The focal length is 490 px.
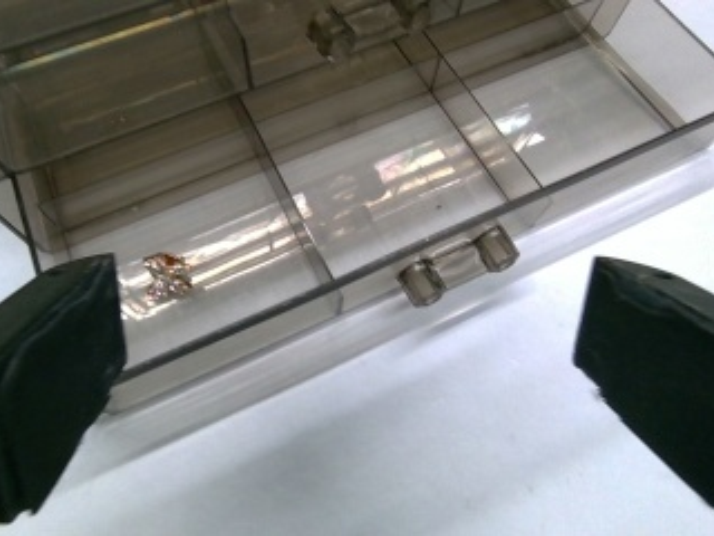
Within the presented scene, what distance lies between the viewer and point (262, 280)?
156 mm

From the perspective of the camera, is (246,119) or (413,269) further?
(246,119)

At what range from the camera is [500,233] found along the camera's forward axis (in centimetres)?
14.6

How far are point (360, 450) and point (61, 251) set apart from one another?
115 mm

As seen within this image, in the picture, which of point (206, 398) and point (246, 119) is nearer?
point (206, 398)

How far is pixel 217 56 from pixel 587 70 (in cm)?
15.1

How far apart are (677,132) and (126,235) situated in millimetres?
178

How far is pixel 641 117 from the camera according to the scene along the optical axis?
0.633 feet

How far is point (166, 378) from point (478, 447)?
3.50 inches

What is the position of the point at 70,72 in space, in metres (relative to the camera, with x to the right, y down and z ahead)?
(-0.069, -0.047, 0.111)

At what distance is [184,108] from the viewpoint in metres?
0.136

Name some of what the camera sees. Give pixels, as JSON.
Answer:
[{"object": "short clear bar handle", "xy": [458, 264]}]

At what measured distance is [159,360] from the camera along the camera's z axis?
0.115 meters

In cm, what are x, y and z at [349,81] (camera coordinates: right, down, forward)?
(-0.3, -7.4, 19.2)

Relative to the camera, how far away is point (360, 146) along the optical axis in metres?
0.180

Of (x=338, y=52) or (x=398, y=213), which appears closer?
(x=338, y=52)

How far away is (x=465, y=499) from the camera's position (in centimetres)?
13.3

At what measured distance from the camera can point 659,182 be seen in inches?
7.12
